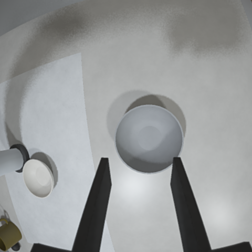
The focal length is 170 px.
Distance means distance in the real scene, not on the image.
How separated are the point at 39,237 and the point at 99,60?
0.617m

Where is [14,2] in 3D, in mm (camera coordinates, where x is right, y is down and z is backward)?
(-1457, -1531, -1431)

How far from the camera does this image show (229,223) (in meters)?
0.354

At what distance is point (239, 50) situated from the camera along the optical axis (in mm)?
348

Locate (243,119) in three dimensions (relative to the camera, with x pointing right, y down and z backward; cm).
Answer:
(28.9, -1.6, -35.0)

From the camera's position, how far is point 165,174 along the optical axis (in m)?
0.388

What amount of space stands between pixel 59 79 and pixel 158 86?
270mm

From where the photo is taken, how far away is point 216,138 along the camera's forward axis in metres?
0.364

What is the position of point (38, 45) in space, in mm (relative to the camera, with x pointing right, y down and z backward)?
(-288, -254, -458)

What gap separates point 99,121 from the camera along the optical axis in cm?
41.7

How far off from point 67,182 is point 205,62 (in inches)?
19.05

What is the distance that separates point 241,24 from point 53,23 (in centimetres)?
57.1

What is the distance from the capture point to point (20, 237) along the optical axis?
0.475 meters

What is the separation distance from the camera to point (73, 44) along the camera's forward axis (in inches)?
17.03

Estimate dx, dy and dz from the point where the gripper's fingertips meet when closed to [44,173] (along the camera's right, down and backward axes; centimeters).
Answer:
(-24.9, 11.1, -35.3)

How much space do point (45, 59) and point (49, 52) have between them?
2.3 cm

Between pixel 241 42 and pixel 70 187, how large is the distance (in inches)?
24.31

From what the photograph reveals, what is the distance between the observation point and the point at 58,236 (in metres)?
0.451

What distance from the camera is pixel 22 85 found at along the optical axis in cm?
46.7
